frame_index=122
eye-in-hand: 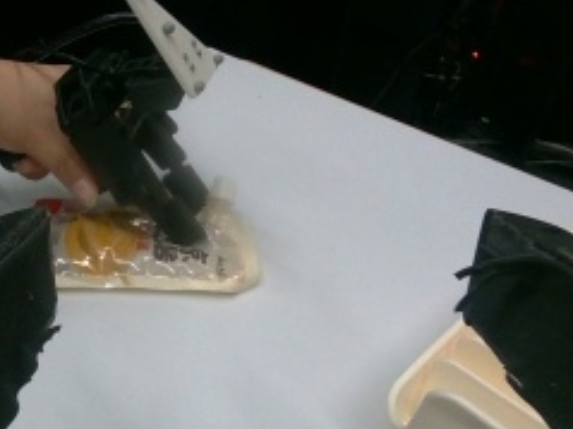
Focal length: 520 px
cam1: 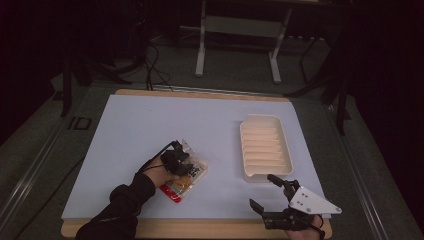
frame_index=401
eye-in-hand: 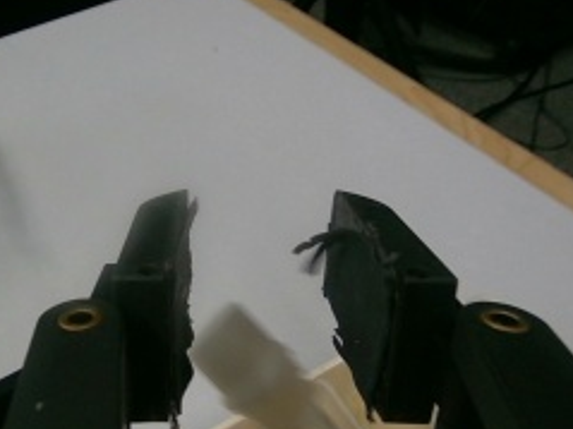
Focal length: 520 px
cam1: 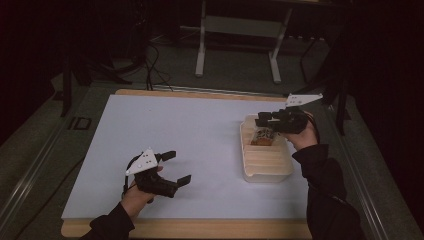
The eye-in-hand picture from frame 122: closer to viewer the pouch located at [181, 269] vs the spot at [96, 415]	the spot at [96, 415]
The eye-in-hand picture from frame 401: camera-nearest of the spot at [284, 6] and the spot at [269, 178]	the spot at [269, 178]
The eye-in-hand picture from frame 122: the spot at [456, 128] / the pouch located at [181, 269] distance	77in
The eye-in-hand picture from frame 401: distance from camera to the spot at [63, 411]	2in
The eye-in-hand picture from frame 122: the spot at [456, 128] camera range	83in
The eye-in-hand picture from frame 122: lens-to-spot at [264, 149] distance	20in
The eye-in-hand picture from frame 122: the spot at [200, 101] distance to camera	23in
